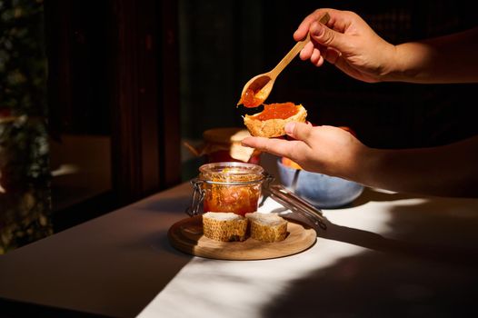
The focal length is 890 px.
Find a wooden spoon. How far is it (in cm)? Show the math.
Pixel: (269, 78)
Edge pixels: (239, 104), (328, 14)
Size in pixels = √((328 − 239)² + (104 − 14)²) = 127 px
Actual size ≈ 18.4 cm
Depth = focal length × actual size ÷ size in pixels = 890 × 18.4 ÷ 127 = 128.9 cm
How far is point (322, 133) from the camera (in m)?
1.096
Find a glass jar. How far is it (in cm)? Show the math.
Pixel: (227, 188)
Edge pixels: (193, 194), (266, 178)
Size in pixels = √((266 − 193)² + (194 − 178)²) = 75 px
Actual size ≈ 10.0 cm
Depth = focal length × actual size ÷ size in pixels = 890 × 10.0 ÷ 75 = 118.7 cm
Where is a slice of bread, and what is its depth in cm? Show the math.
Pixel: (273, 124)
Edge pixels: (247, 129), (306, 116)
Size in pixels = √((306 − 247)² + (129 − 116)²) = 60 px
Actual size ≈ 8.4 cm
Depth = focal length × actual size ÷ size in pixels = 890 × 8.4 ÷ 60 = 124.6 cm
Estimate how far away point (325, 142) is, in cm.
109.4
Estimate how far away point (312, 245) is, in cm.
114.7
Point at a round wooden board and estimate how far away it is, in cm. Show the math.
Pixel: (237, 250)
Edge pixels: (168, 237), (312, 244)
Size in pixels = √((312 − 168)² + (244 − 237)²) = 144 px
Actual size ≈ 18.1 cm
Depth = focal length × actual size ÷ size in pixels = 890 × 18.1 ÷ 144 = 111.9 cm
